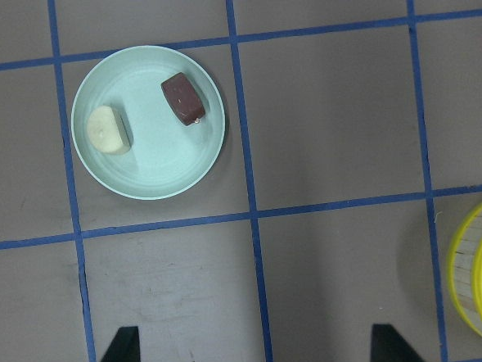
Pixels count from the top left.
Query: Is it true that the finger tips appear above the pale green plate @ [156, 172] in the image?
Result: No
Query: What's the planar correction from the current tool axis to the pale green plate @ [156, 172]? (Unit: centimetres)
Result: Left: 10.3 centimetres; up: 5.4 centimetres
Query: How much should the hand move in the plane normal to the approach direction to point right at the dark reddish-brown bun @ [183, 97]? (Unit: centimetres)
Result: Left: 6.2 centimetres; up: 14.9 centimetres
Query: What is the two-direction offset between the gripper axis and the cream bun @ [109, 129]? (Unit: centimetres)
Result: Left: 15.7 centimetres; up: 10.9 centimetres
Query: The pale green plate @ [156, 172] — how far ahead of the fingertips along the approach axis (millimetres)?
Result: 361 millimetres
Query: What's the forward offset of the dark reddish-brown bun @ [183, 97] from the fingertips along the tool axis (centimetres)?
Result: 32.8 centimetres
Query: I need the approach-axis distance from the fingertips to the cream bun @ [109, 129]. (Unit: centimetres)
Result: 33.1 centimetres
